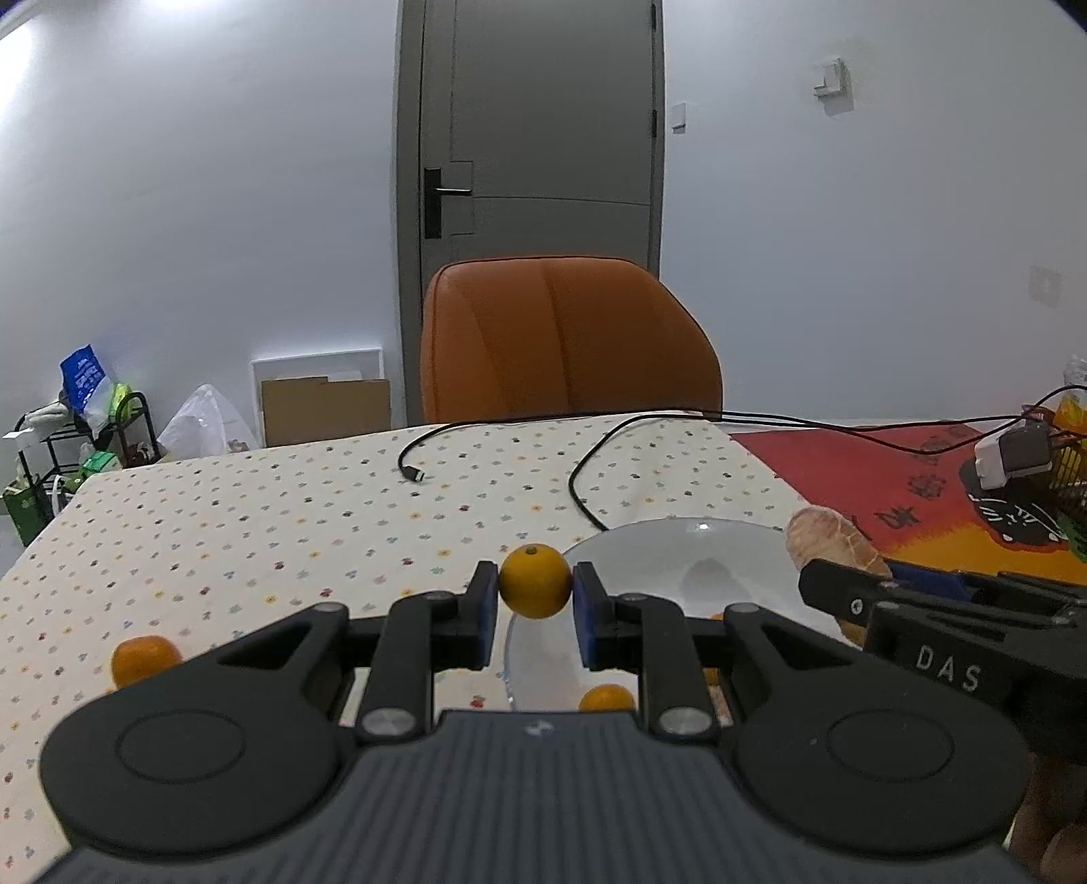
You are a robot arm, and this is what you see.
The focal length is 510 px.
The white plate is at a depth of 10.9in.
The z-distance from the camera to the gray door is 54.8in.
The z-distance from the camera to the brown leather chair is 24.5in.
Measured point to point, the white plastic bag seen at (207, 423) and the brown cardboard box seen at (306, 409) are 13.6in apart.
